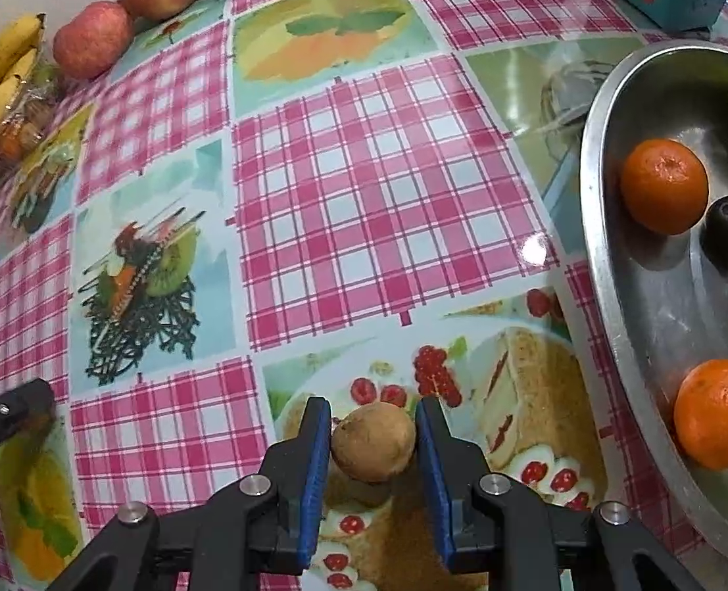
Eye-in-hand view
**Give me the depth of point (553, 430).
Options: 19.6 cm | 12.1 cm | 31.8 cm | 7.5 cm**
12.1 cm

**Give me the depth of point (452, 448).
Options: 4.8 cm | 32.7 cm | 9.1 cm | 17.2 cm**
9.1 cm

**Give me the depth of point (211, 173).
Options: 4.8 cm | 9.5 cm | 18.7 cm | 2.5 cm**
18.7 cm

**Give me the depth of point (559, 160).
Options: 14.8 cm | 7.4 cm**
14.8 cm

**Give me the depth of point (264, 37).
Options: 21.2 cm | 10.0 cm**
21.2 cm

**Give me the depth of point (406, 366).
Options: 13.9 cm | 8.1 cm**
13.9 cm

